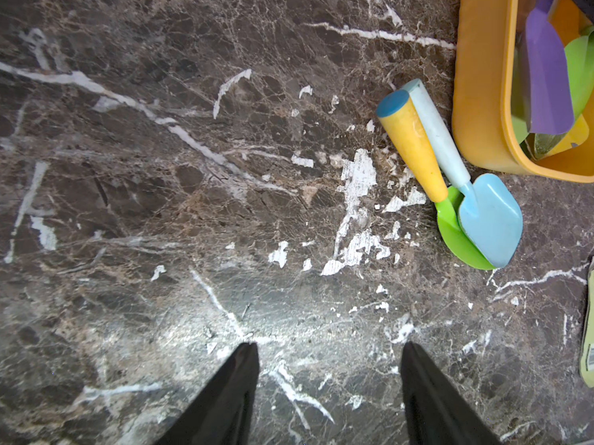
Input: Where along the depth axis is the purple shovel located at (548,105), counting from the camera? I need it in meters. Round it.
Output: about 0.22m
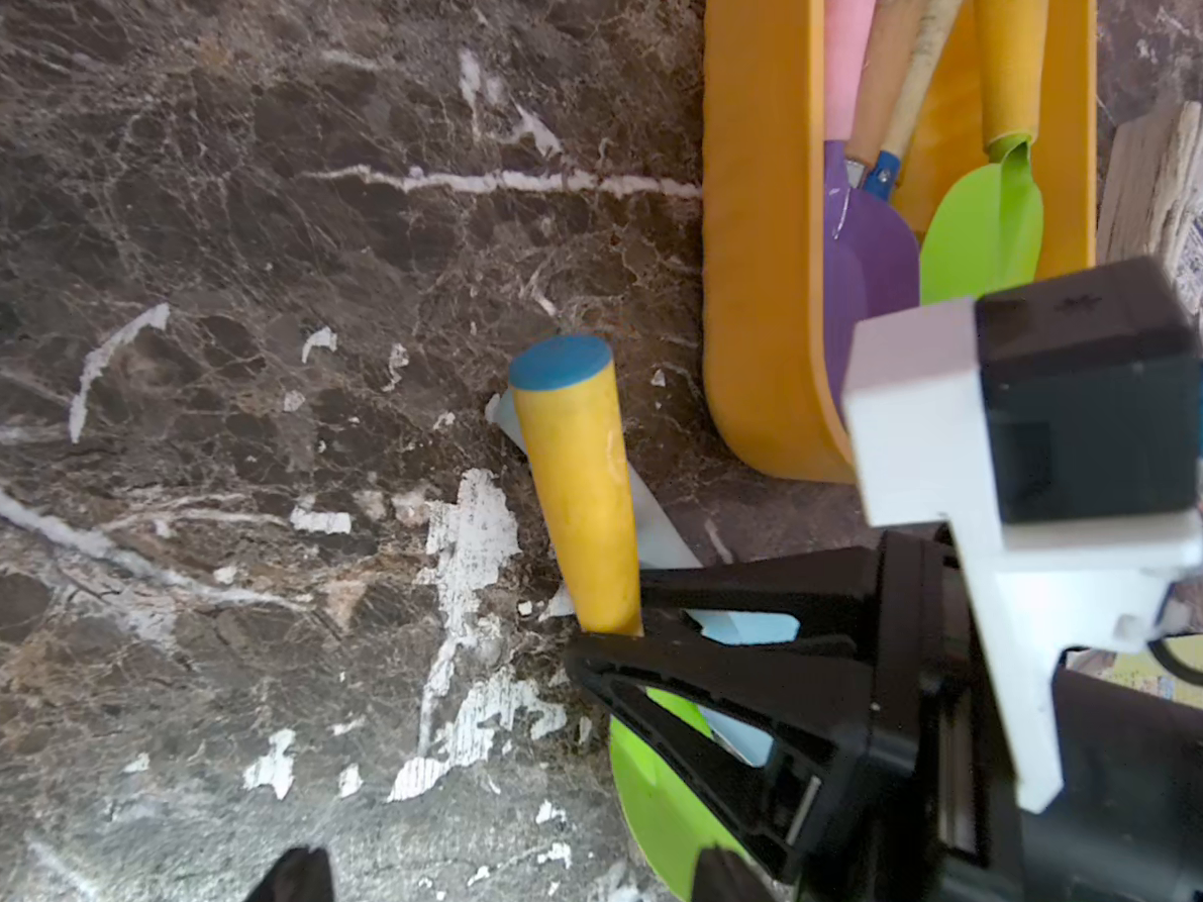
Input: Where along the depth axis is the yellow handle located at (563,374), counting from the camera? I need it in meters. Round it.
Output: about 0.18m
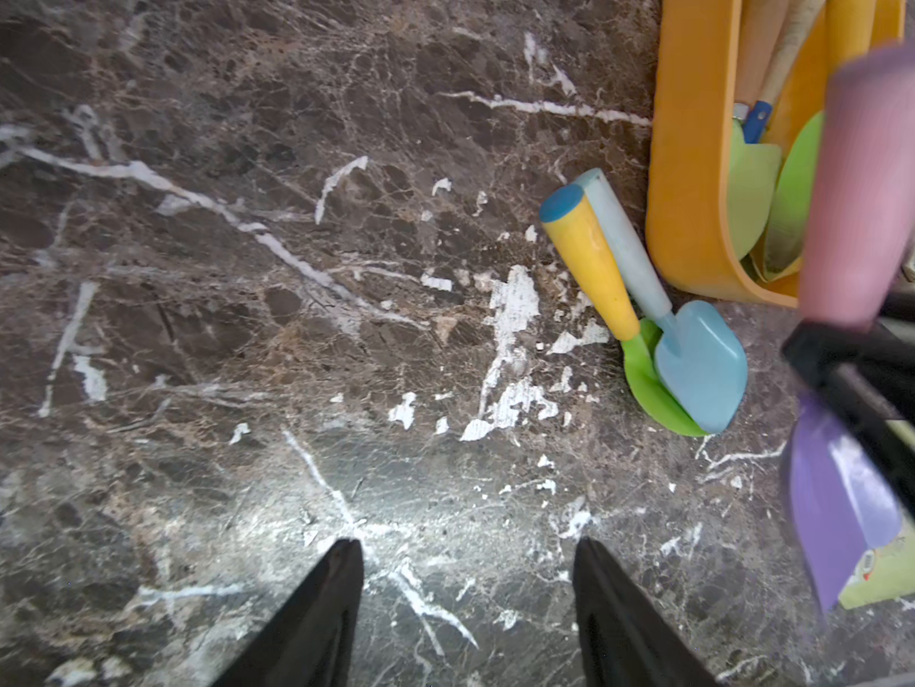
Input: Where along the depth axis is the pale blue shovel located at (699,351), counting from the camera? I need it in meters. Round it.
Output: about 0.28m
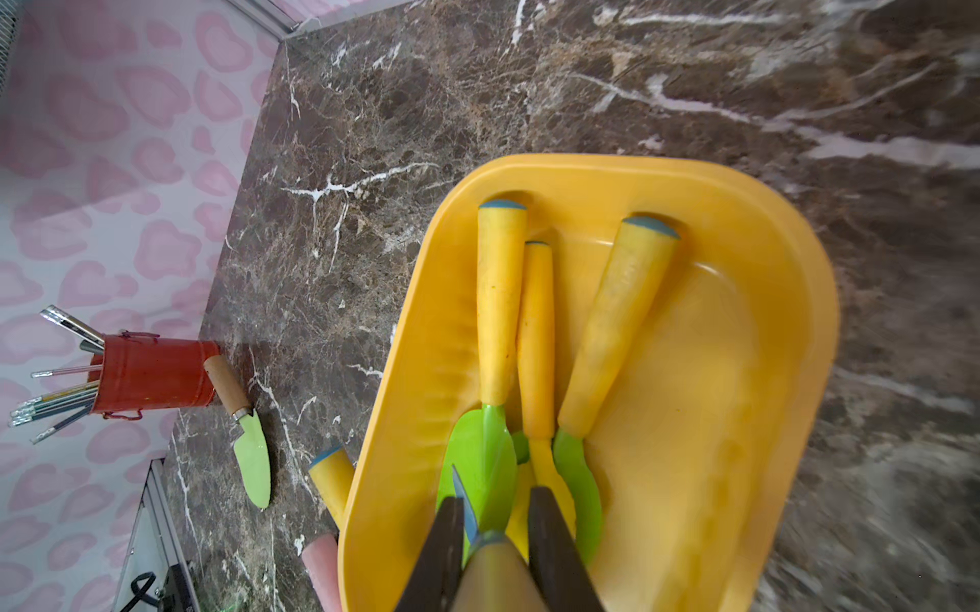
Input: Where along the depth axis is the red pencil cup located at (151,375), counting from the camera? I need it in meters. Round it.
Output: about 0.44m
